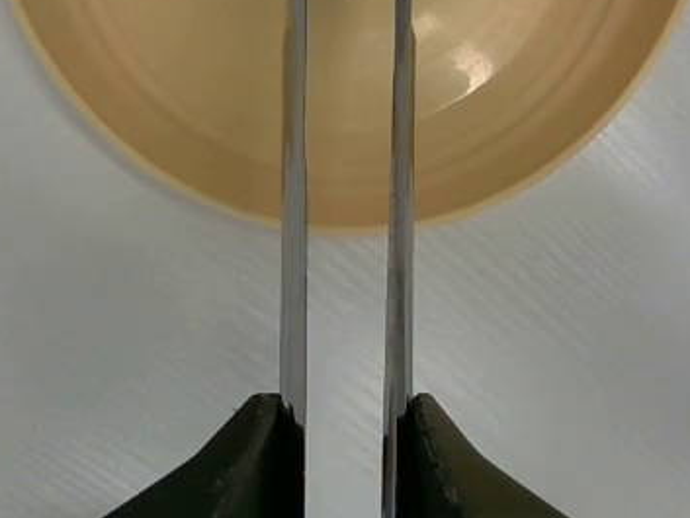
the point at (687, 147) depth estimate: 0.252 m
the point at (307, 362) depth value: 0.254 m
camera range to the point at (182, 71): 0.236 m
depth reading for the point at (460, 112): 0.242 m
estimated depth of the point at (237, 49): 0.237 m
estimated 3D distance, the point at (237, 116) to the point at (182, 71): 0.021 m
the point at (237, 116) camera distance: 0.238 m
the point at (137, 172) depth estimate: 0.243 m
